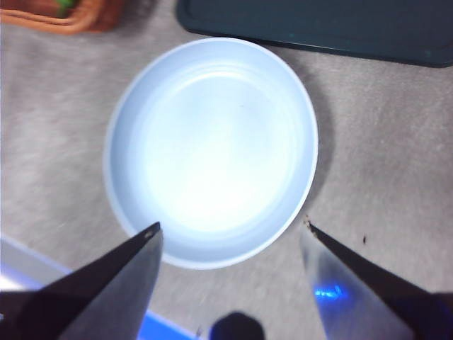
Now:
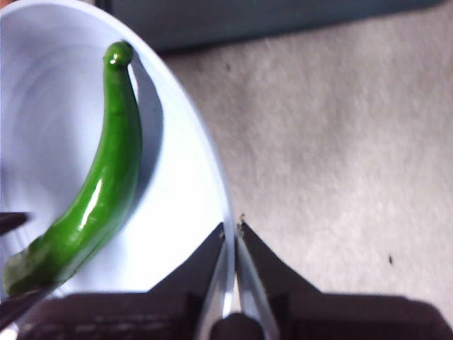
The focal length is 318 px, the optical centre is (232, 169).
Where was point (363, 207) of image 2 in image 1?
[354, 195]
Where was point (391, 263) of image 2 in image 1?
[364, 242]
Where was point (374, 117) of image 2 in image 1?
[381, 131]
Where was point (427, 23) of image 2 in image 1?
[435, 77]
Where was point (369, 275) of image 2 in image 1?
hidden
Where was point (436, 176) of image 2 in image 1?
[414, 184]
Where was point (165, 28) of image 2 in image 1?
[236, 18]
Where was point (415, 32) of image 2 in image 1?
[425, 81]
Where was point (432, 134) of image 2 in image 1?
[419, 154]
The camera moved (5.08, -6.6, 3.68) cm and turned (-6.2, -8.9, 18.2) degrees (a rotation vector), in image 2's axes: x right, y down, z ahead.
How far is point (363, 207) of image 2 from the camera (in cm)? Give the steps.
Match in image 1: (354, 195)
Lens distortion: small
With the camera's turn undone = (354, 195) rotated by (6.2, 8.9, -18.2) degrees = (411, 111)
Shift in y = 111 - 207 = -96 px
Pixels from centre = 111 - 169 = -58 px
Depth = (focal length * move down - pixels from centre * move ahead) / shift = (318 * (-6.6) - (-58) * 3.68) / (-96) = (-2098.8 - (-213.44)) / (-96) = -1885.36 / (-96) = 19.6 cm
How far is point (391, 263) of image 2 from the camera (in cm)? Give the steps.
Match in image 1: (364, 242)
Lens distortion: small
With the camera's turn undone = (364, 242) rotated by (6.2, 8.9, -18.2) degrees = (436, 156)
Shift in y = 156 - 263 = -107 px
Pixels from centre = 156 - 169 = -13 px
Depth = (focal length * move down - pixels from centre * move ahead) / shift = (318 * (-6.6) - (-13) * 3.68) / (-107) = (-2098.8 - (-47.84)) / (-107) = -2050.96 / (-107) = 19.2 cm
